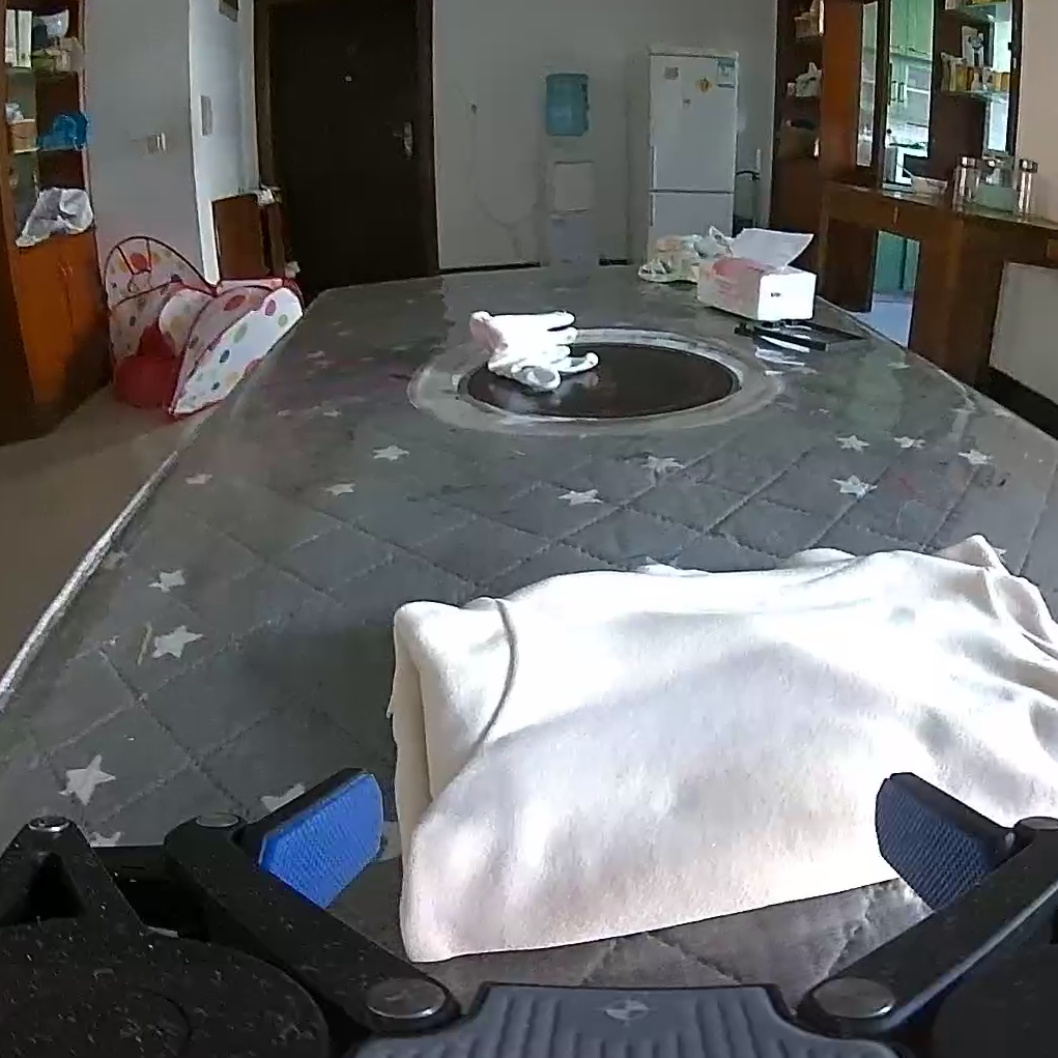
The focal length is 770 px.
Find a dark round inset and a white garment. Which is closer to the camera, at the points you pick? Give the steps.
Dark round inset: pixel (633, 378), depth ≈ 64.1 cm
White garment: pixel (622, 752), depth ≈ 23.0 cm
Comparison: 23.0 < 64.1
Answer: white garment
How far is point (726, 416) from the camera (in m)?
0.557
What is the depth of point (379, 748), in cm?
26.1
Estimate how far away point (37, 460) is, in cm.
231.4
